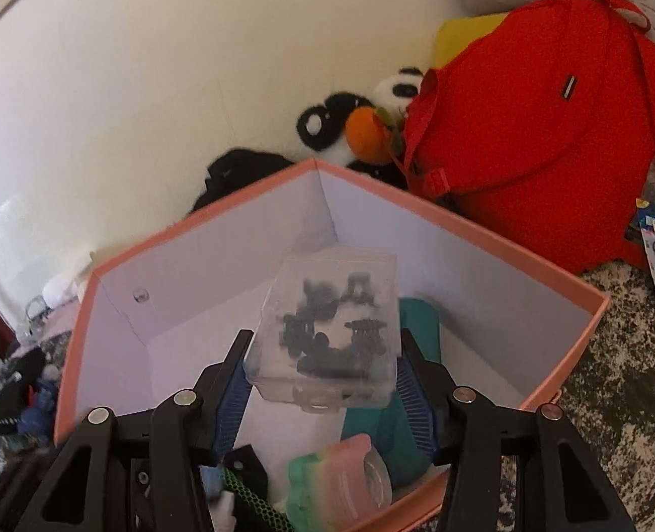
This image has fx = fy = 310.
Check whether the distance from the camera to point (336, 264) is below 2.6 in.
no
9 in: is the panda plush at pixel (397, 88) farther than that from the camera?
yes
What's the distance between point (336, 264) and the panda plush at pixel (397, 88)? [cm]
Just about 51.2 cm.
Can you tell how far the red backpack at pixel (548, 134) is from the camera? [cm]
Around 25.1 cm.
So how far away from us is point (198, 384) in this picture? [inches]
The camera is 3.2 in from point (198, 384).
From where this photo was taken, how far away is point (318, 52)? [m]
I'd estimate 0.543 m.
